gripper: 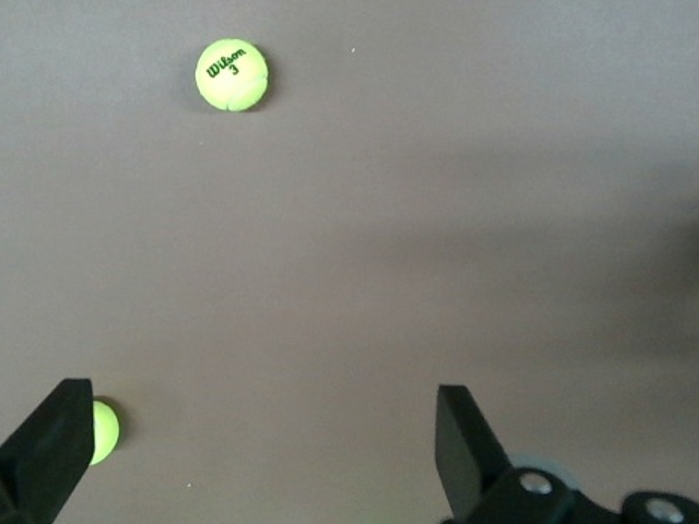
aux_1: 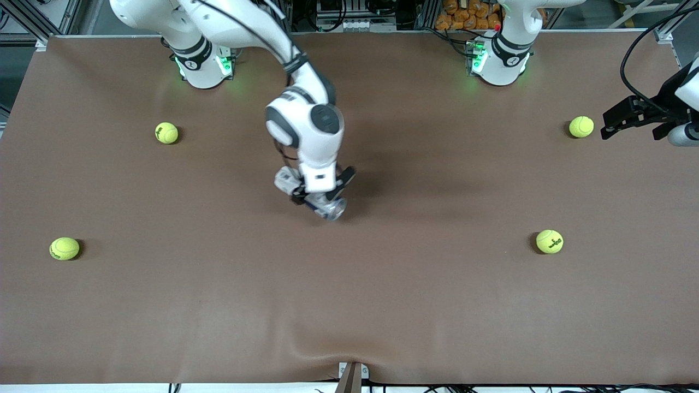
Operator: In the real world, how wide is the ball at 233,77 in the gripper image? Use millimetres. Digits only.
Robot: 69
